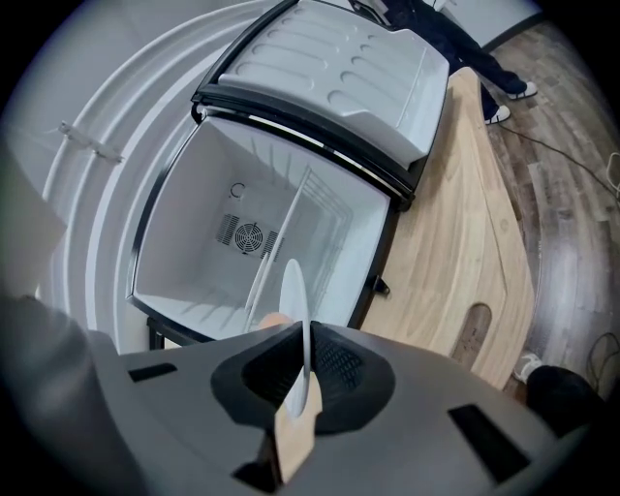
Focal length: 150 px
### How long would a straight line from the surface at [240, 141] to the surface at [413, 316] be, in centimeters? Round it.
45 centimeters.

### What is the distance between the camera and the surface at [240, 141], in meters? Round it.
0.25 meters.

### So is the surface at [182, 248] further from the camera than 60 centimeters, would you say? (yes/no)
No.

